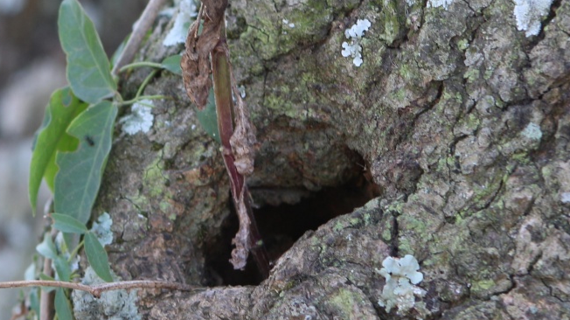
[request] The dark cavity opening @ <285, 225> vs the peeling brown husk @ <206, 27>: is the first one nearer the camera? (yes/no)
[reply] no
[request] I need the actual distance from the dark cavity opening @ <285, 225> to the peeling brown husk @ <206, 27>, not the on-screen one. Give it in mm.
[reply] 135 mm
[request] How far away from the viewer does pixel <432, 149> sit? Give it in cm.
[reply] 40.2 cm
